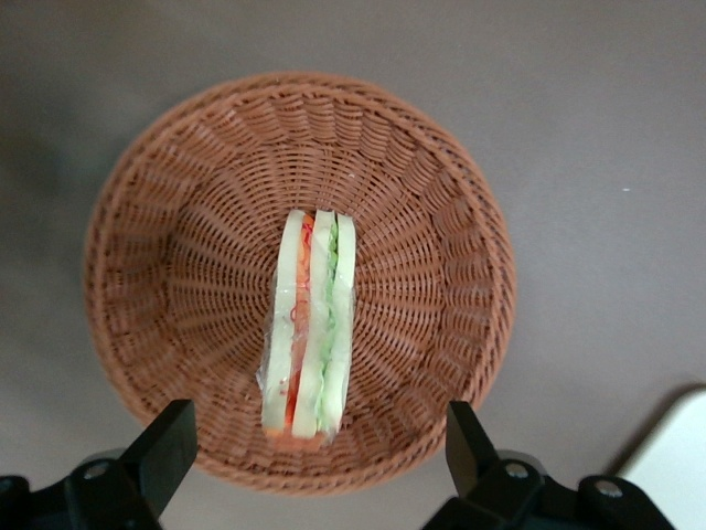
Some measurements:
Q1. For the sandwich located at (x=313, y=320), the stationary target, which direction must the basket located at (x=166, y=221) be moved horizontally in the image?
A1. Right

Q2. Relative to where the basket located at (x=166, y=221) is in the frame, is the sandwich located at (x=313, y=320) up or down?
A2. Down

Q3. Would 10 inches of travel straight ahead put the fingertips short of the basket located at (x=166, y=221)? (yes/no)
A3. No

